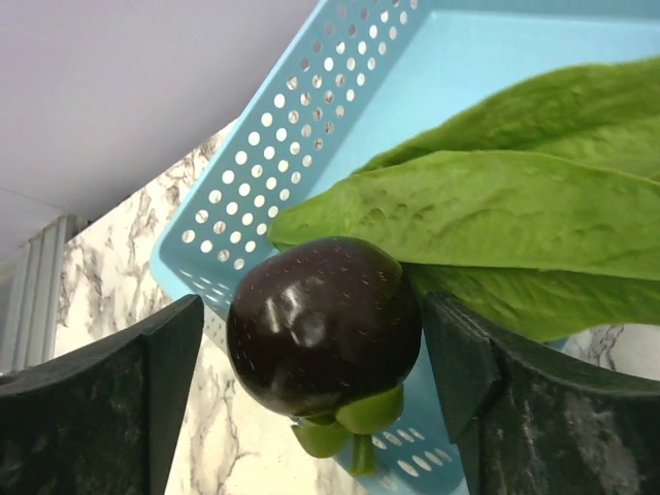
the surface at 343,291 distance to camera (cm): 12
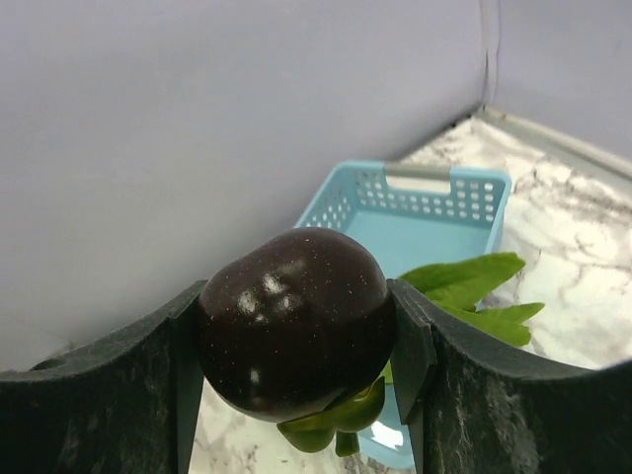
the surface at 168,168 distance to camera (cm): 48
